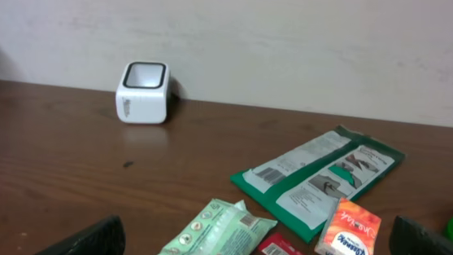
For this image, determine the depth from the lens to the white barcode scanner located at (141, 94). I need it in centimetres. 47.7 centimetres
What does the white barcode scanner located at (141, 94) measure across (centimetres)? 8.8 centimetres
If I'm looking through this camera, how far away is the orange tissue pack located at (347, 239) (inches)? 10.5 inches
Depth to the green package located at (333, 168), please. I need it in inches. 15.8 inches
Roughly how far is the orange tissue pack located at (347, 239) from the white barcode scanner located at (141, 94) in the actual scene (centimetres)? 41.0 centimetres
